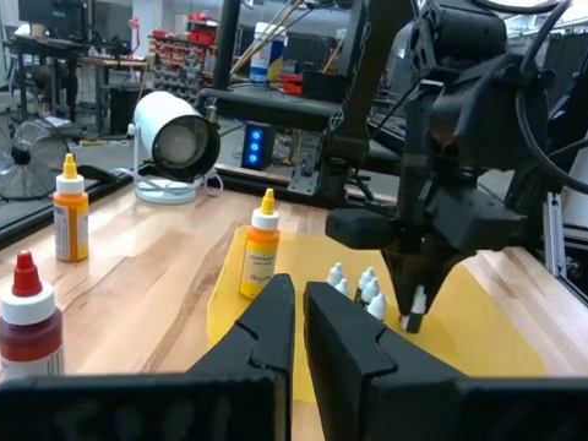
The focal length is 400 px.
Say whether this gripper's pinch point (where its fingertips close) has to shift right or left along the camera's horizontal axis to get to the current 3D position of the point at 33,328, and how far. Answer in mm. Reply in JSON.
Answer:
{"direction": "left", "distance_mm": 159}

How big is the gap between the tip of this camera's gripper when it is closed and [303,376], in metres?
0.257

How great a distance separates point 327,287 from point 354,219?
299 mm

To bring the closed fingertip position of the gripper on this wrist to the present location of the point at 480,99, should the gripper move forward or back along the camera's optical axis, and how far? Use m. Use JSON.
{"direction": "forward", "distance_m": 0.164}

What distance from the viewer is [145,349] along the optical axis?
347mm

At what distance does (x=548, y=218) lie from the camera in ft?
2.297

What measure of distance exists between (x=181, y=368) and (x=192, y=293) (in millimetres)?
115

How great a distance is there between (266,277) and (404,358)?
371mm

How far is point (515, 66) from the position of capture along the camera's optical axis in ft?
0.861

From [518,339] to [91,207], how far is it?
59.5cm

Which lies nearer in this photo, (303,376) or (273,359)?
(273,359)

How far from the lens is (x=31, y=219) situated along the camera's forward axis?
50.0 cm

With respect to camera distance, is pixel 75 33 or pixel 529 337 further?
pixel 75 33

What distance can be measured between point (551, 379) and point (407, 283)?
15.18 inches

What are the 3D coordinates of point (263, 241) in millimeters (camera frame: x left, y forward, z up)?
(32, 411, -22)

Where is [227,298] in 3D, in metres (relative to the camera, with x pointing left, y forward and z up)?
(0.075, 0.436, -0.086)

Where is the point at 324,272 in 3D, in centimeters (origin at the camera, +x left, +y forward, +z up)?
(-3.9, 53.5, -7.0)

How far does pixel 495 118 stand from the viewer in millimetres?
277

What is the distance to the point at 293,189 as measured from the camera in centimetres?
78.1

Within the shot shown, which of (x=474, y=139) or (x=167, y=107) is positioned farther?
(x=167, y=107)

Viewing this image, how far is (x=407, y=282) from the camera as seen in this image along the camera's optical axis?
409 millimetres

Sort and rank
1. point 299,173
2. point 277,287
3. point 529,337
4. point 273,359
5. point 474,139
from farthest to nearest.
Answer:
1. point 299,173
2. point 529,337
3. point 474,139
4. point 277,287
5. point 273,359

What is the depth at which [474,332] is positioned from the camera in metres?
0.450

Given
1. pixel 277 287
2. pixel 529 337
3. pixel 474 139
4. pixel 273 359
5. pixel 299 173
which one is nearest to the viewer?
pixel 273 359

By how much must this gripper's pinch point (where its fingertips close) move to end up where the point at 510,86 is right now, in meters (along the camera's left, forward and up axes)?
(-0.139, 0.160, 0.108)

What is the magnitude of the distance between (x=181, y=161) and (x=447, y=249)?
46.1 cm

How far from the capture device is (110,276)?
0.440 metres
